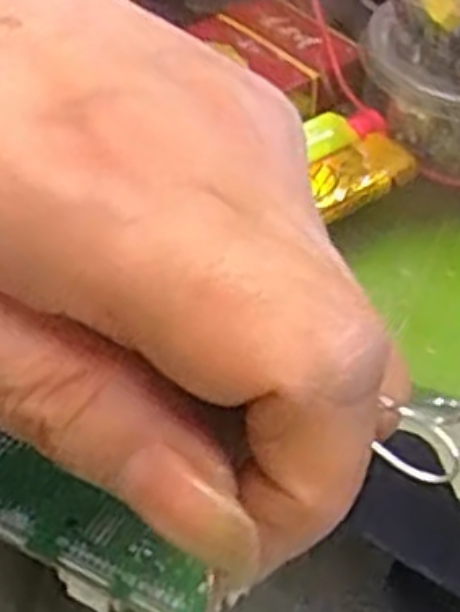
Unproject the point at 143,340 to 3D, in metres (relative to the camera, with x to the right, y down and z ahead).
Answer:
(-0.012, 0.005, 0.137)

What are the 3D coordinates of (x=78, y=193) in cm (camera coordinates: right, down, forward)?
(-2.1, -1.6, 13.5)

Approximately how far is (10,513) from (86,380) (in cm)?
8.3

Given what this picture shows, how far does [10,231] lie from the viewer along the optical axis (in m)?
0.14

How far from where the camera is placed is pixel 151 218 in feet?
0.44

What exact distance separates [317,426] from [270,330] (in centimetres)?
1.5

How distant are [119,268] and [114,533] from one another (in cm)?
9.6

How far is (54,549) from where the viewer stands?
0.21m

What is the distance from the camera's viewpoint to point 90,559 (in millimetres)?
210

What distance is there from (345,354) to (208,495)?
32 millimetres

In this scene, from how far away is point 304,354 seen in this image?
12.6cm

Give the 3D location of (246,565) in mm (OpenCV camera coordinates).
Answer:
(3, 37, 143)

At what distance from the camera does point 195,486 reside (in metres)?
0.14

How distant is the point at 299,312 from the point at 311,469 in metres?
0.02

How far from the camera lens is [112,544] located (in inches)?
8.31

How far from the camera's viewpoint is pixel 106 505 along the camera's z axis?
219mm

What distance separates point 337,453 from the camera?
0.13m
